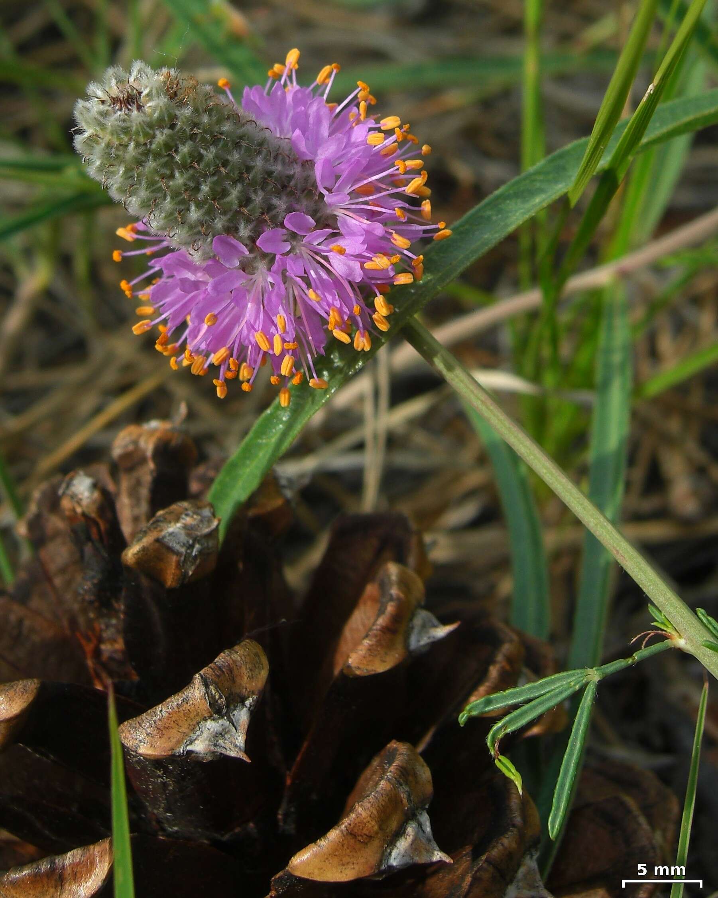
3.3 cm: is the purple prairie clover flower head wider than that?
Nope
Compute the depth of the purple prairie clover flower head in camera coordinates.
Looks like 7.3 cm.
